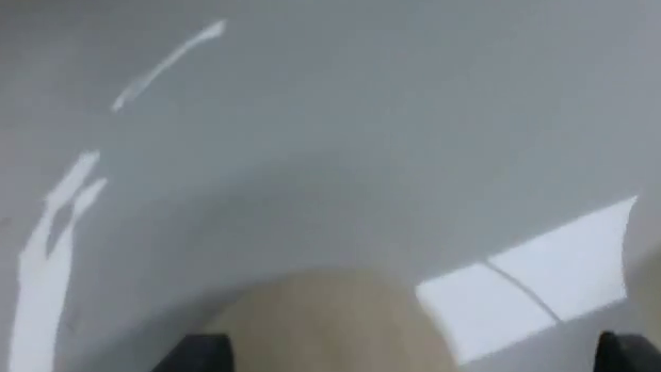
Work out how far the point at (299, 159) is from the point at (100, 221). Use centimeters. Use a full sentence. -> The direct distance between the point at (299, 159) and the point at (100, 221) works out to 3.2 cm.
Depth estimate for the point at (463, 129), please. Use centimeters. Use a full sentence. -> The depth of the point at (463, 129) is 16.0 cm.
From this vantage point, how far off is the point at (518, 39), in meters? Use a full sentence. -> The point at (518, 39) has a depth from the camera of 0.156 m.
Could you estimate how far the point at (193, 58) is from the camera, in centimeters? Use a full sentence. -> Relative to the camera, the point at (193, 58) sits at a depth of 14.3 cm.
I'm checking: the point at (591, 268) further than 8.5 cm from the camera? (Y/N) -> Y
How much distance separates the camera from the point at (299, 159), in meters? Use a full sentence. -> The z-distance from the camera to the point at (299, 159) is 0.155 m.
